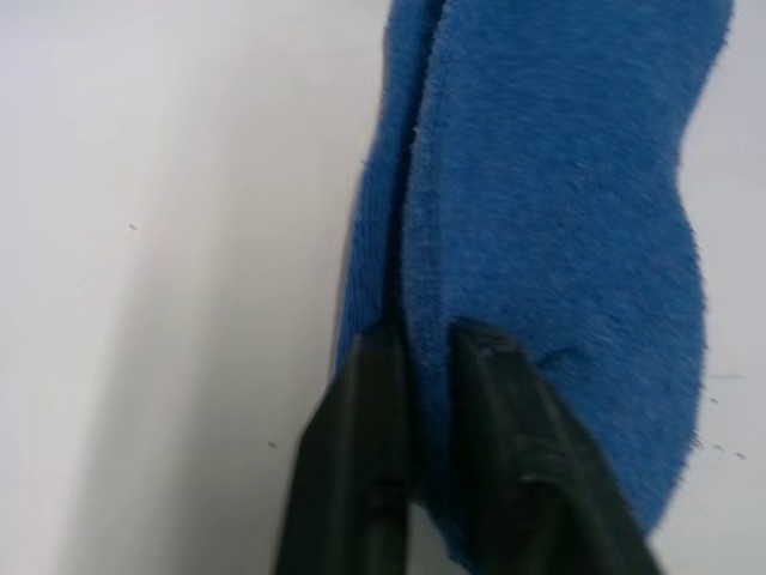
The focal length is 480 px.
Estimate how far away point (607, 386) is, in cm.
9.4
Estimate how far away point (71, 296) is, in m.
0.113
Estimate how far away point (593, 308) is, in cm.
9.9
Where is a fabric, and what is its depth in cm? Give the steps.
Pixel: (530, 200)
Opposite edges: (351, 256), (700, 283)
Size in pixels = sqrt((700 - 351)^2 + (283 - 256)^2) = 350 px
True size ≈ 7.9 cm
Distance from the camera = focal length * true size / size in pixels = 480 * 7.9 / 350 = 10.8 cm
